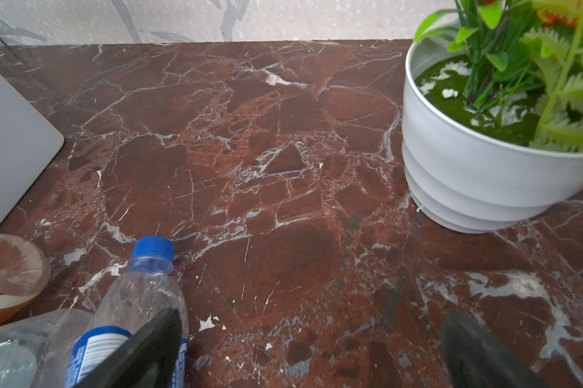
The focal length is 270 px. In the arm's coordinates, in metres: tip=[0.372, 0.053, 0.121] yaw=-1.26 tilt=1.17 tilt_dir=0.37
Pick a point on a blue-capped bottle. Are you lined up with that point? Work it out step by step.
Blue-capped bottle: pixel (142, 292)
Going straight down, the gripper lands at: (325, 362)
Offset right in the picture ≈ -0.122 m
Offset up in the picture ≈ 0.036 m
Picture right, in the arm's axes = (cos(yaw), sin(yaw)) = (cos(-1.26), sin(-1.26)) = (0.306, -0.952)
Picture up, in the arm's axes = (-sin(yaw), cos(yaw)) = (0.952, 0.306)
Move = offset right × picture right + offset up × picture up = -0.122 × (0.306, -0.952) + 0.036 × (0.952, 0.306) = (-0.003, 0.127) m
New position = tip + move = (0.372, 0.053) + (-0.003, 0.127) = (0.369, 0.180) m
Length of the move = √((-0.003)² + 0.127²) = 0.127 m
Lined up (within 0.02 m)? 0.127 ≥ 0.02, so no
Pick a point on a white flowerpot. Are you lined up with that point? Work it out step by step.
White flowerpot: pixel (483, 183)
Going straight down, the gripper lands at: (325, 362)
Offset right in the picture ≈ 0.098 m
Offset up in the picture ≈ 0.067 m
Picture right, in the arm's axes = (cos(yaw), sin(yaw)) = (cos(-1.26), sin(-1.26)) = (0.306, -0.952)
Picture up, in the arm's axes = (-sin(yaw), cos(yaw)) = (0.952, 0.306)
Move = offset right × picture right + offset up × picture up = 0.098 × (0.306, -0.952) + 0.067 × (0.952, 0.306) = (0.094, -0.073) m
New position = tip + move = (0.372, 0.053) + (0.094, -0.073) = (0.466, -0.020) m
Length of the move = √(0.094² + (-0.073)²) = 0.119 m
Lined up (within 0.02 m)? 0.119 ≥ 0.02, so no
